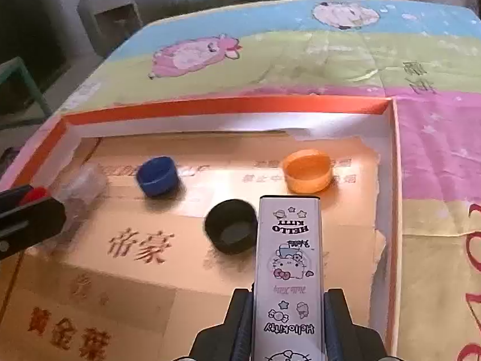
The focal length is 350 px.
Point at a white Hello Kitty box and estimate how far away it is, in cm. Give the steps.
Location: (287, 292)
Endpoints: (253, 298), (323, 298)
Span in the image = 323 - 253 = 70 px
True span: about 2.4 cm
Distance = focal length * true span / span in the image = 350 * 2.4 / 70 = 12.0 cm
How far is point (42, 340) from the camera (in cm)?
17.2
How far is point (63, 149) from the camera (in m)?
0.28
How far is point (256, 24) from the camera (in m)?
0.41
